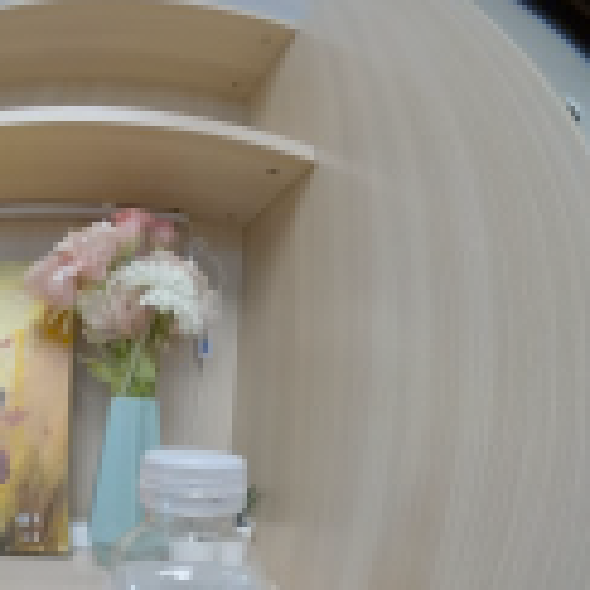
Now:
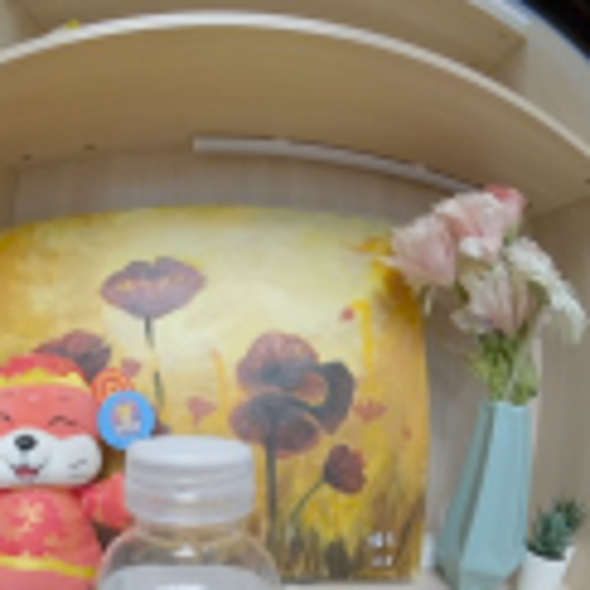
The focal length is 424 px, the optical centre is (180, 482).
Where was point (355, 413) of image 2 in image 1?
[3, 419]
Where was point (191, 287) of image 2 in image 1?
out of view
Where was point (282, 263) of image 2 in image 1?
out of view
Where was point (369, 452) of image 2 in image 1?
[13, 449]
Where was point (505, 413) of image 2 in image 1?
[121, 405]
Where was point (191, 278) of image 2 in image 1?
out of view
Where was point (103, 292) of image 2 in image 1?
out of view
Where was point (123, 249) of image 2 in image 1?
out of view
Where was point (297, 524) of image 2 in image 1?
out of view
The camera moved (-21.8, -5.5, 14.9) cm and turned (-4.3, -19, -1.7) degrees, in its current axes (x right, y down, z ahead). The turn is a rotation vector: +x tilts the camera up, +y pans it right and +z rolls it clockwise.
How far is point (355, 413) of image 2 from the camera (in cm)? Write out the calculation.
In image 1: (3, 419)
Lens distortion: too large to triangulate
Depth ≈ 38.6 cm
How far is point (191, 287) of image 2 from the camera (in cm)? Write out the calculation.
In image 1: out of view, so can't triangulate
Depth ≈ 40.0 cm
